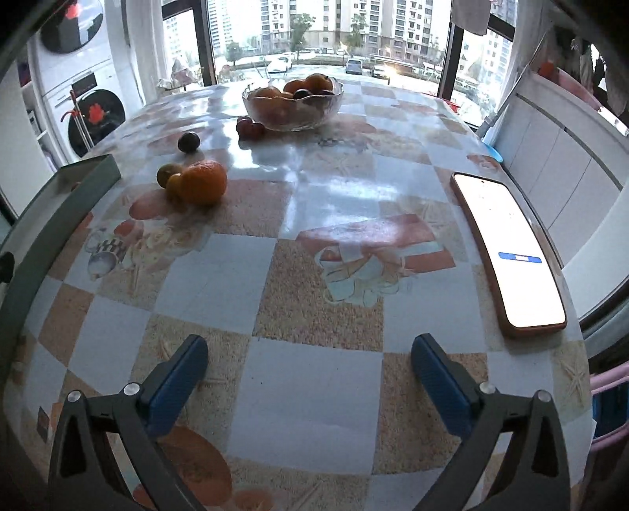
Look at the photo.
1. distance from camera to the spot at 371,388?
10.0 cm.
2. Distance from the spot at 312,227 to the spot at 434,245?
8.4 cm.
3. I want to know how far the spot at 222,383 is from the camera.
10.1 cm.
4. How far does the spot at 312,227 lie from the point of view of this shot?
15.6 cm.
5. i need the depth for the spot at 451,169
20.9 cm.
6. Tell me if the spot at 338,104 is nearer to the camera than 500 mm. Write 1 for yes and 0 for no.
1
